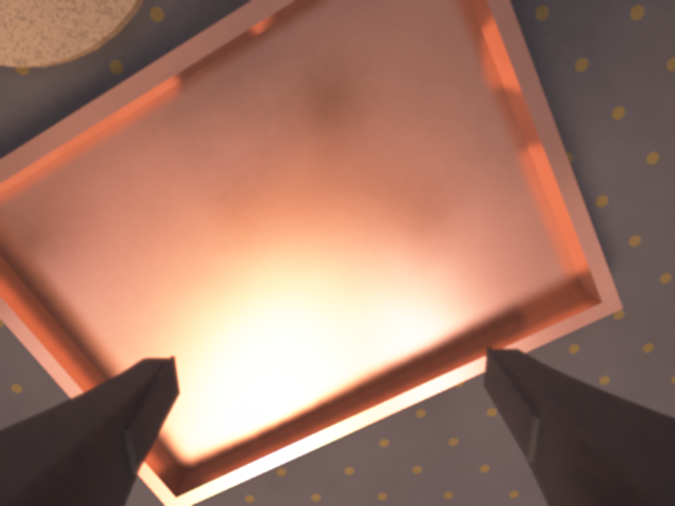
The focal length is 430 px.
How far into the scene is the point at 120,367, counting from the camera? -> 16.8 cm.
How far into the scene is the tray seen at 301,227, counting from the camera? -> 15.1 cm.
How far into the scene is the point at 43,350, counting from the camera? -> 15.2 cm.
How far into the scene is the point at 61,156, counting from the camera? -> 14.3 cm.
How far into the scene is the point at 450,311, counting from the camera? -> 16.3 cm.
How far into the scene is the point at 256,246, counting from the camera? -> 15.3 cm.
